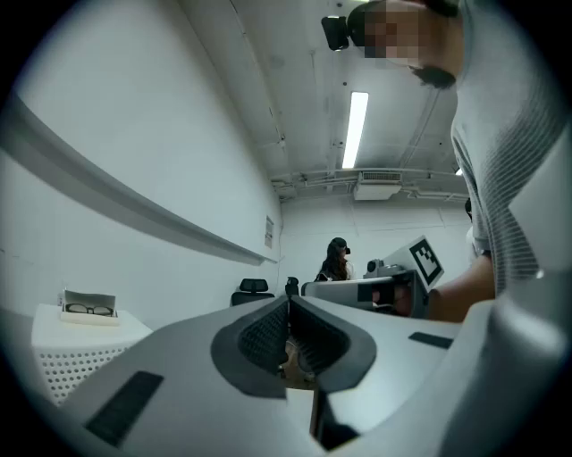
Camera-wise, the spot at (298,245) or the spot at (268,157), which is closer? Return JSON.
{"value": "spot at (268,157)"}
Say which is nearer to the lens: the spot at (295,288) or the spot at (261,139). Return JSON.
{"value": "spot at (261,139)"}
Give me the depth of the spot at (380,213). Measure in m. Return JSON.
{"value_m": 2.71}
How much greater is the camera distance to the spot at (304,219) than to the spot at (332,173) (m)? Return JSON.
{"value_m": 0.50}
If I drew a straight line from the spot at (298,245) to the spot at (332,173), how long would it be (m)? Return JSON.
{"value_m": 1.69}
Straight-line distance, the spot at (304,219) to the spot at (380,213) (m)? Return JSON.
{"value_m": 1.78}
